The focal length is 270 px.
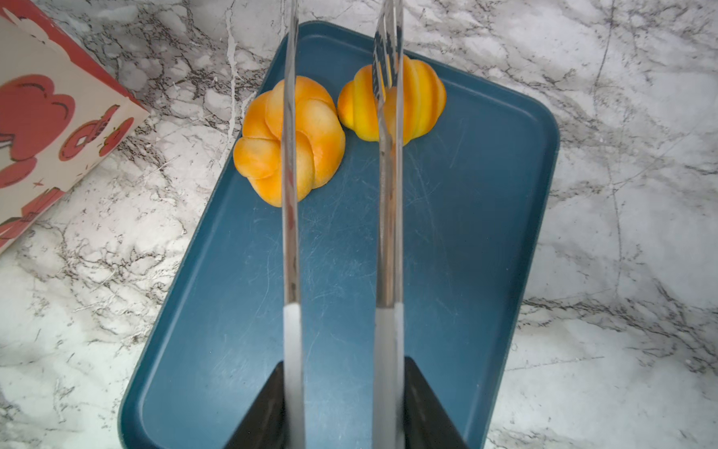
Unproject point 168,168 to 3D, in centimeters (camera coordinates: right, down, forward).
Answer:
(-17.8, -4.9, 24.2)

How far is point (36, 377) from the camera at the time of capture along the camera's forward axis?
209 millimetres

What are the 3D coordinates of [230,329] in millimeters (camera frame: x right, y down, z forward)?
(-108, 82, 220)

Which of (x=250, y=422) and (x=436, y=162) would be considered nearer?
(x=250, y=422)

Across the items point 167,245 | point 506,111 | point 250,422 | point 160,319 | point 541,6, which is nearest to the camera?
point 250,422

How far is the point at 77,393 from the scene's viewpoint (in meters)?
0.209

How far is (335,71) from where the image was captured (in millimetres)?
261

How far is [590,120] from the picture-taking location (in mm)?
274

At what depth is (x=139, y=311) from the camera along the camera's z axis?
222 millimetres

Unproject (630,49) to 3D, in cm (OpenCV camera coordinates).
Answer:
(27.3, -16.4, 28.9)

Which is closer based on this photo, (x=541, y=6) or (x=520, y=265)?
(x=520, y=265)

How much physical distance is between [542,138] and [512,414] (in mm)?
228

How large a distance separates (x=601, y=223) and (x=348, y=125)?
24.5cm

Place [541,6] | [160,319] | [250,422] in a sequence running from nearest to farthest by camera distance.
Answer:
[250,422], [160,319], [541,6]

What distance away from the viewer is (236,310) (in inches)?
8.76

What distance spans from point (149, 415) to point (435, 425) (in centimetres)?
25.4

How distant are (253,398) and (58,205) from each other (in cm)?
24.1

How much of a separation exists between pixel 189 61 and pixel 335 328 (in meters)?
0.277

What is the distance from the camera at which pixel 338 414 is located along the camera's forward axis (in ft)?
0.709

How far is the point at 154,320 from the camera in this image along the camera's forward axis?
0.727ft

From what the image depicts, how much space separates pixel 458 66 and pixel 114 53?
344 millimetres

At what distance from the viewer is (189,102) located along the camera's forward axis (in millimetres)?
252
